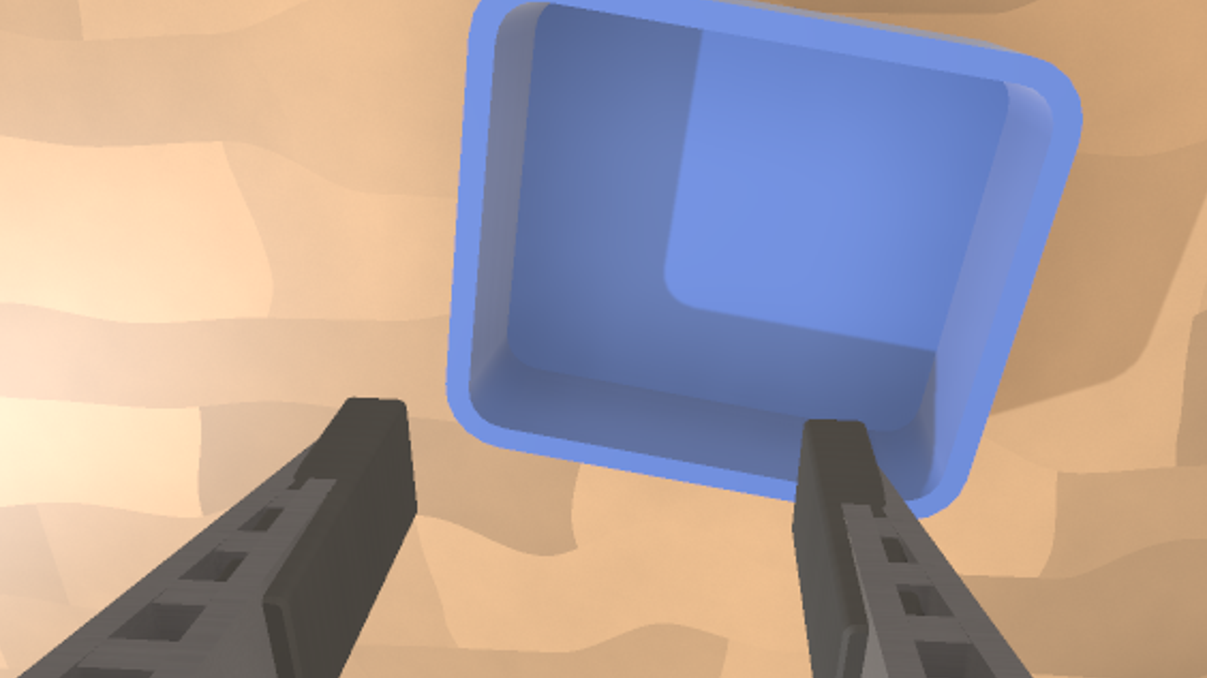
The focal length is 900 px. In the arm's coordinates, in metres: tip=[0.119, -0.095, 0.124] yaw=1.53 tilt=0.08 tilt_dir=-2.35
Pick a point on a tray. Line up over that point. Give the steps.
Tray: at (741, 232)
Where the gripper would land: (686, 208)
Gap right in the picture ≈ 0.015 m
Gap up in the picture ≈ -0.005 m
Picture right, in the arm's axes = (cos(yaw), sin(yaw)) = (cos(1.53), sin(1.53)) = (0.041, 0.999)
Picture up, in the arm's axes = (-sin(yaw), cos(yaw)) = (-0.999, 0.041)
Move = gap right * picture right + gap up * picture up = 0.015 * (0.041, 0.999) + (-0.005) * (-0.999, 0.041) = (0.006, 0.015) m
New position = tip + move = (0.119, -0.095) + (0.006, 0.015) = (0.125, -0.080) m
Length of the move = sqrt(0.006^2 + 0.015^2) = 0.016 m
Lined up already (within 0.02 m)? 0.016 < 0.02, so yes
